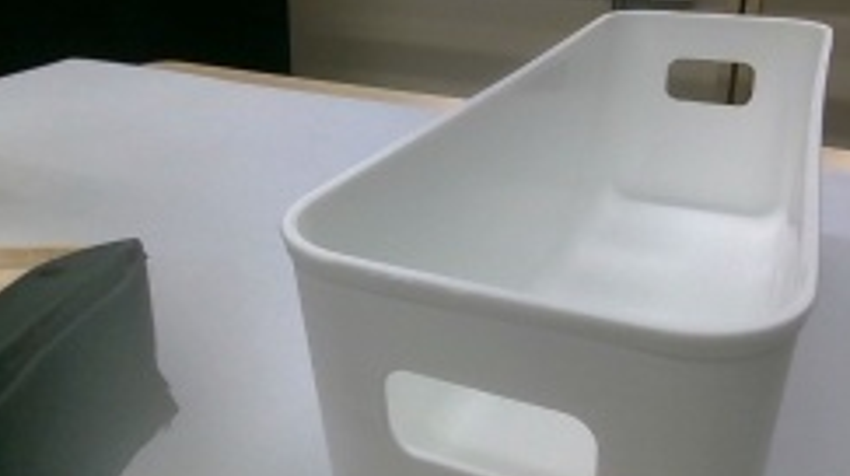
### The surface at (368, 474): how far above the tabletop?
0.048 m

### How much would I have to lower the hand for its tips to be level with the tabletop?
0.114 m

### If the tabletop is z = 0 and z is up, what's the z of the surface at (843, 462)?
0.000 m

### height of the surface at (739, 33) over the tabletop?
0.085 m

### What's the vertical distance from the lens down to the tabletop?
0.169 m

